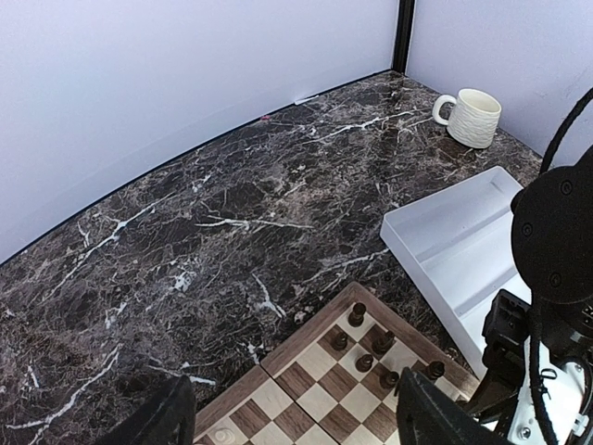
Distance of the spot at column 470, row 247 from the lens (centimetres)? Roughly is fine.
40

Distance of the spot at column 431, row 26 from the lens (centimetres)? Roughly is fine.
66

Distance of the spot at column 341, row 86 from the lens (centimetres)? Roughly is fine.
72

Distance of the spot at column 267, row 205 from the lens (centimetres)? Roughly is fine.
47

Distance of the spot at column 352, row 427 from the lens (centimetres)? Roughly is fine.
25

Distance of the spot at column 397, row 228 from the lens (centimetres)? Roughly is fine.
42

